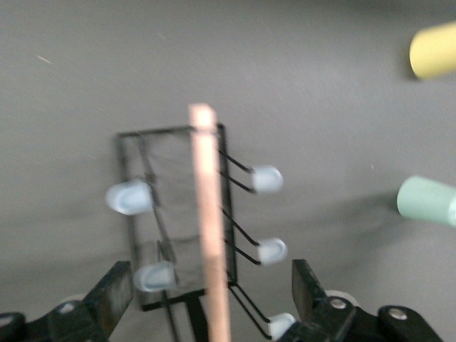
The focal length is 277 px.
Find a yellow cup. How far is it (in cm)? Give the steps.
Location: (433, 50)
Endpoints: (432, 27), (432, 77)
Apparent span = 77 - 27 = 50 px
Actual span ~ 7.8 cm
Distance = focal length * actual span / apparent span = 277 * 7.8 / 50 = 43.2 cm
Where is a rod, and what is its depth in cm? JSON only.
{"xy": [209, 213], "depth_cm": 23.1}
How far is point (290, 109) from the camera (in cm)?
39.5
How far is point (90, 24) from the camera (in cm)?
30.4
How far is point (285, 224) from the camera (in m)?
0.42
